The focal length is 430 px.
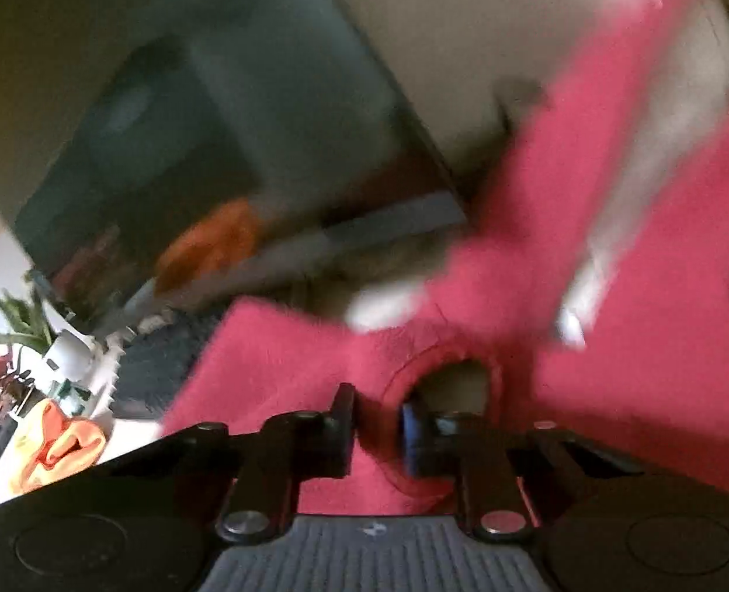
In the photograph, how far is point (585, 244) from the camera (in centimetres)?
19.8

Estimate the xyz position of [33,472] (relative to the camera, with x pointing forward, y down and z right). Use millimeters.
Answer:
(539, 296, -564)

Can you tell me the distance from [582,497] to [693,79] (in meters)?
0.212

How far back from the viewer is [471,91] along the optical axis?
0.344 metres

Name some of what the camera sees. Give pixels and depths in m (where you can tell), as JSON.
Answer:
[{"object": "orange cloth", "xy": [60, 445], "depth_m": 0.560}, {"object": "red garment", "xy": [632, 246], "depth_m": 0.186}, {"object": "potted plant", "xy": [35, 341]}]

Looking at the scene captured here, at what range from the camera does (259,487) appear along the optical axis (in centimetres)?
6.7

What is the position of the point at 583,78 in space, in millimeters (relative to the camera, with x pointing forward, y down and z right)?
(172, -105, 104)

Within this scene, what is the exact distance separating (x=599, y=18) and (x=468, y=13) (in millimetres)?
107

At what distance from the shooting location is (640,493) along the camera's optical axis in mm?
56

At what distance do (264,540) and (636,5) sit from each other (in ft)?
0.778

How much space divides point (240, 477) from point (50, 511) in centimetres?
3.5

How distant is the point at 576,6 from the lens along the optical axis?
0.256 meters

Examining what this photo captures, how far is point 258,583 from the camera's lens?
0.143 ft

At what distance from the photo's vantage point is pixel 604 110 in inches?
6.62

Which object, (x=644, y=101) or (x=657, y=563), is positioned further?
(x=644, y=101)

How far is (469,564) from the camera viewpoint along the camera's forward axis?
4.8 centimetres

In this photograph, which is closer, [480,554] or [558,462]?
[480,554]

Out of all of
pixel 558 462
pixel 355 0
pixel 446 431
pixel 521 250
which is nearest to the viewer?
pixel 558 462
